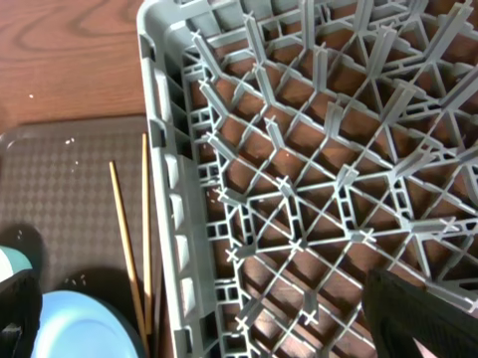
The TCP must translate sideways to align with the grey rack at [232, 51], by 3.2cm to the right.
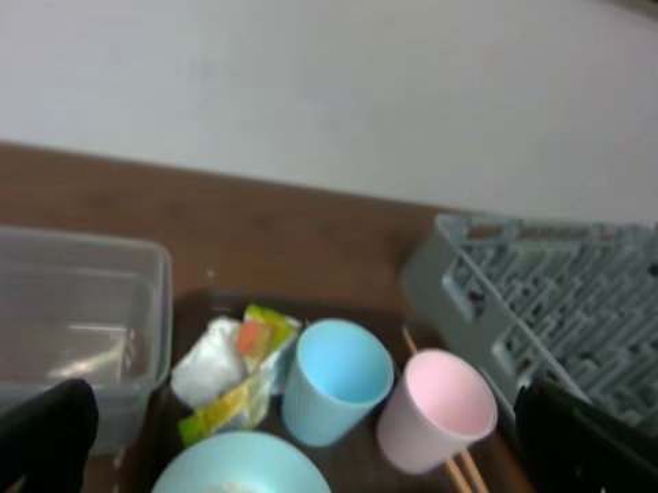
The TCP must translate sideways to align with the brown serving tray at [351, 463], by 3.4cm to the right.
